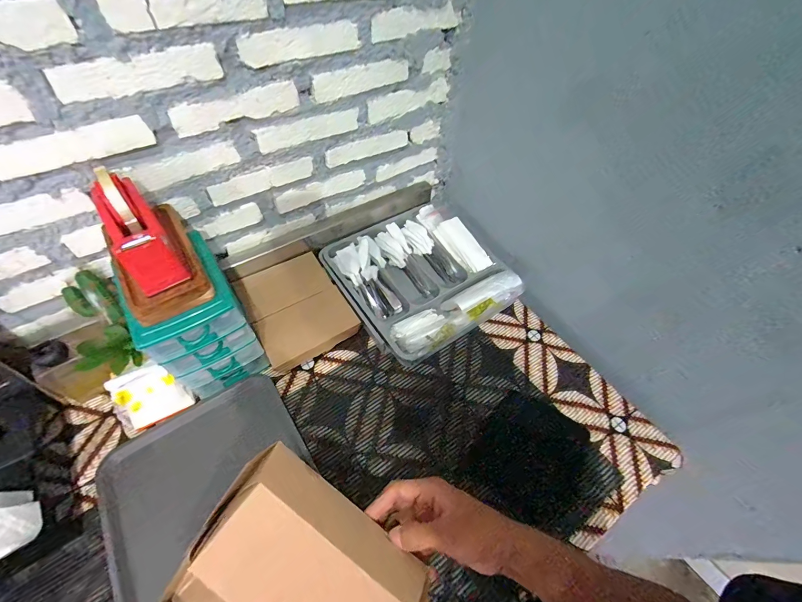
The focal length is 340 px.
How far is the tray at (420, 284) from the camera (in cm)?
75.2
